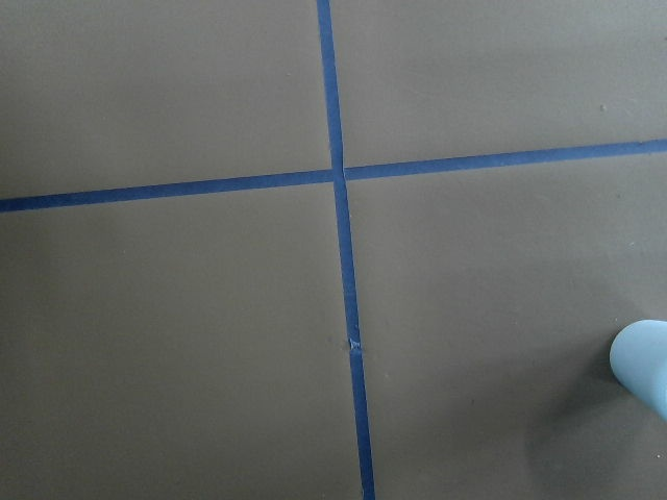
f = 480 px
- Estimate how far from the lens point (x=52, y=159) is.
- about 372 mm
- Estimate how far from the lens point (x=299, y=47) is.
- about 369 mm
- Estimate how far from the lens point (x=230, y=295) is.
- about 378 mm
- Estimate how far from the lens point (x=508, y=114) is.
- about 373 mm
- Estimate how far from the lens point (x=136, y=38) is.
- about 368 mm
- Estimate how far from the lens point (x=384, y=307) is.
- about 380 mm
- Measure how far point (x=52, y=159) and point (x=214, y=93) are from each other.
- about 135 mm
- Is point (x=214, y=93) nearer than 170 mm to the camera or not? Return a boolean.
- false
